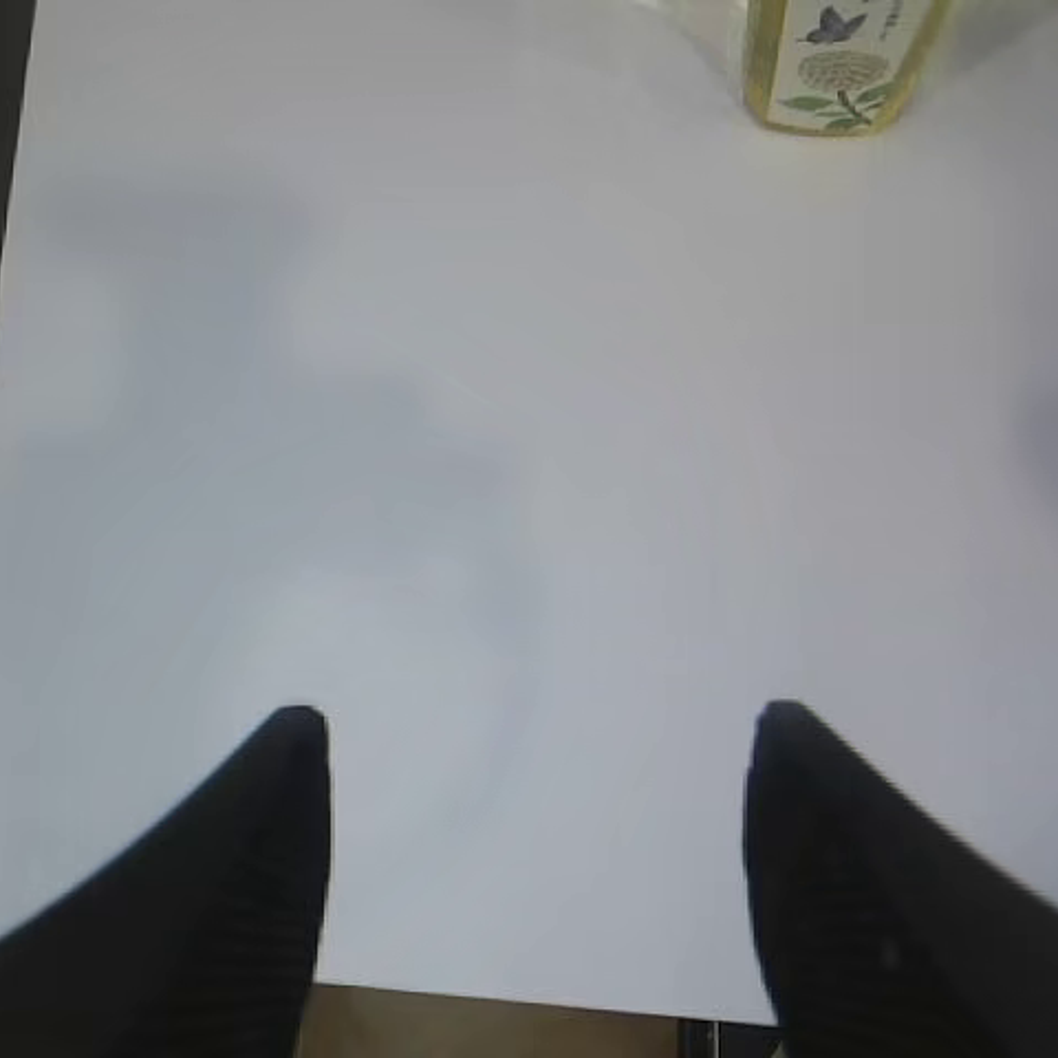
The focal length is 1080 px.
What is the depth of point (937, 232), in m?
0.396
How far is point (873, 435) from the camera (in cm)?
38.8
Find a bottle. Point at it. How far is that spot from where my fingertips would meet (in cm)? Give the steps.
Where the fingertips would meet: pixel (536, 780), depth ≈ 12.0 cm
Bottle: pixel (832, 67), depth ≈ 35.5 cm
Ahead = object depth − fingertip depth = 35.5 − 12.0 = 23.5 cm
Right of the fingertips ≈ 10.0 cm
Down from the fingertips ≈ -17.1 cm
Straight-line distance = √(ahead² + right² + down²) = √(23.5² + 10.0² + (-17.1)²) = 30.7 cm
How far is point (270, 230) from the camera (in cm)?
42.9
